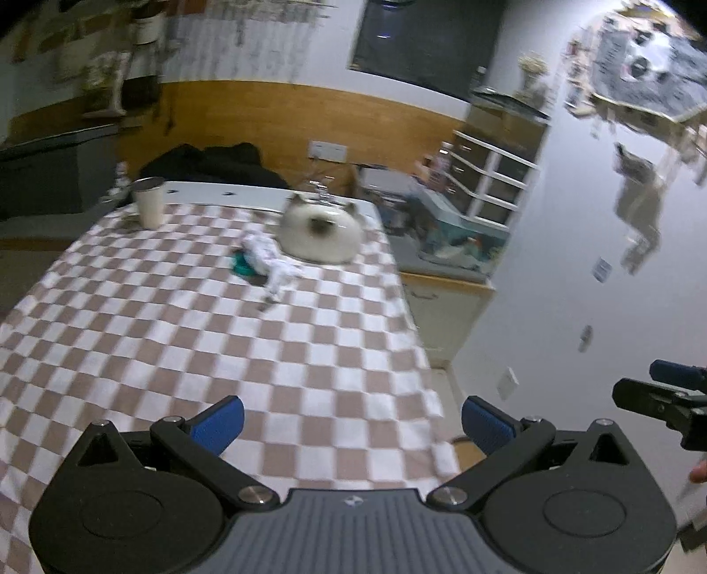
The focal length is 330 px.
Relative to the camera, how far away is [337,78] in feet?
3.908

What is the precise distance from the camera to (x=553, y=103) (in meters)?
0.834

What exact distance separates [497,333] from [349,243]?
83.4 centimetres

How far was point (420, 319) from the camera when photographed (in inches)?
52.95

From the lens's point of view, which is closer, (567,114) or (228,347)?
(228,347)

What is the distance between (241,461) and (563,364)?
0.913m

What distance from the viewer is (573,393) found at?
77.4cm

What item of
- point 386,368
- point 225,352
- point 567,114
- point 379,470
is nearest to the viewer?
point 379,470

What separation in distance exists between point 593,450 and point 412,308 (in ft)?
4.084

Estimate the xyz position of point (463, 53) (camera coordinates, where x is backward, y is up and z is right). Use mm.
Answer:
(-1156, 1336, 546)

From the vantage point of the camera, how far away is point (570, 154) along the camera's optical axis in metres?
0.796

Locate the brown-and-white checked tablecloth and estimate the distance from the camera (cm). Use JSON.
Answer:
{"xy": [177, 336], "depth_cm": 41.2}

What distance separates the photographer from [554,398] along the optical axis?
2.791 feet

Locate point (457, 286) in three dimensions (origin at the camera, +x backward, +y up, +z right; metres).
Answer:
(-1.238, 0.138, 0.407)

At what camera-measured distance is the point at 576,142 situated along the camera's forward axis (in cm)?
76.0

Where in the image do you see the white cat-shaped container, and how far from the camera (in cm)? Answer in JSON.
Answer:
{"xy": [319, 234], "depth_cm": 59.9}

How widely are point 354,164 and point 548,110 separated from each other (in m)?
0.895

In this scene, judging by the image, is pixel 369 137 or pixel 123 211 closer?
pixel 123 211

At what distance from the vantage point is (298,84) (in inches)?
46.81
